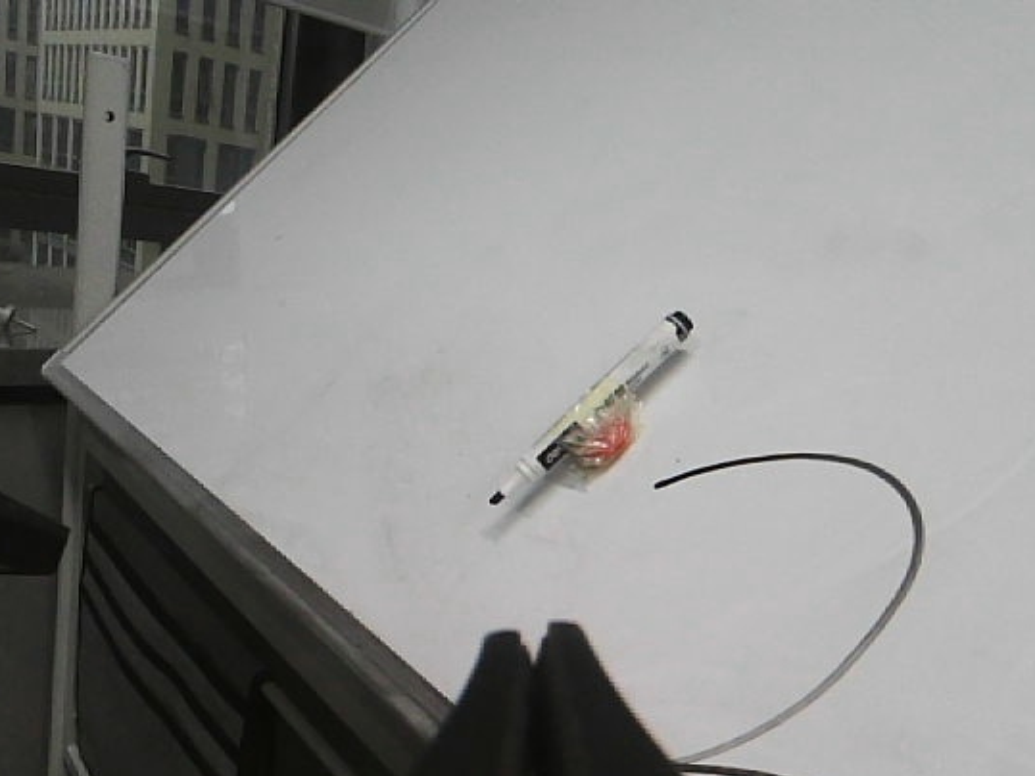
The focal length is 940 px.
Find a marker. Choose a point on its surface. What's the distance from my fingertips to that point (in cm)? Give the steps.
Where the fingertips would meet: at (545, 696), depth ≈ 11.7 cm
Marker: at (661, 344), depth ≈ 47.4 cm
Forward = object depth - fingertip depth = 47.4 - 11.7 = 35.7 cm
Right of the fingertips ≈ 6.1 cm
Down from the fingertips ≈ -8.1 cm
Straight-line distance = sqrt(forward^2 + right^2 + down^2) = sqrt(35.7^2 + 6.1^2 + (-8.1)^2) = 37.1 cm
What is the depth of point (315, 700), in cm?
59.7
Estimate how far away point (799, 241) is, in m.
0.498
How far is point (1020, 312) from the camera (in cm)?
40.5
